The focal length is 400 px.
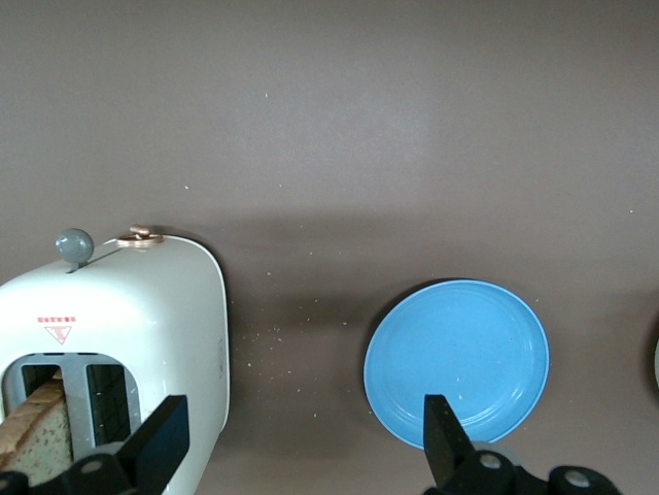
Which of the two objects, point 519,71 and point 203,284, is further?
point 519,71

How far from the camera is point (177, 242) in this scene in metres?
0.383

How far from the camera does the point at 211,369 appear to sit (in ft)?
1.199

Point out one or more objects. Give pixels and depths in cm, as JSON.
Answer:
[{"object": "slice", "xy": [36, 439], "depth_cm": 24.4}]

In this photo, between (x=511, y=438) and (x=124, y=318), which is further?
(x=511, y=438)

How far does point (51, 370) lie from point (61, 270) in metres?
0.079

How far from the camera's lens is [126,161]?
1.287 ft

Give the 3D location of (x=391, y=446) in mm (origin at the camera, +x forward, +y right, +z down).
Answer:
(463, 69, 226)

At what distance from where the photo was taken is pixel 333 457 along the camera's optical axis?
0.464 metres

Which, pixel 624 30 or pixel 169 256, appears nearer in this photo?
pixel 169 256

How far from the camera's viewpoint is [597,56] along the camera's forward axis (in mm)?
389

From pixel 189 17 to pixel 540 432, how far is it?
1.911ft

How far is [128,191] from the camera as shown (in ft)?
1.305

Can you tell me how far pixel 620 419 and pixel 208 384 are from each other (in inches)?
18.53

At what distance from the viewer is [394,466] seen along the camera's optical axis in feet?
1.538

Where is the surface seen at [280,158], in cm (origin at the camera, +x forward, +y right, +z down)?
(39.7, -5.2, -9.3)

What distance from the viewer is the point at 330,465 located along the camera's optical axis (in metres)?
0.466

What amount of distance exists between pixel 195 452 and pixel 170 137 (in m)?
0.287
